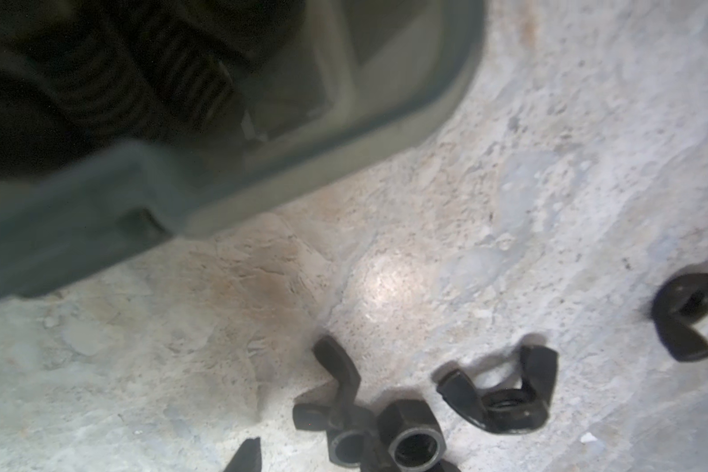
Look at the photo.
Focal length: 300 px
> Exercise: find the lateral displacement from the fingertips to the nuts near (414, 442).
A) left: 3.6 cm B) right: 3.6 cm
B
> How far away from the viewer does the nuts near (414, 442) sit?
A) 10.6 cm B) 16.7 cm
A
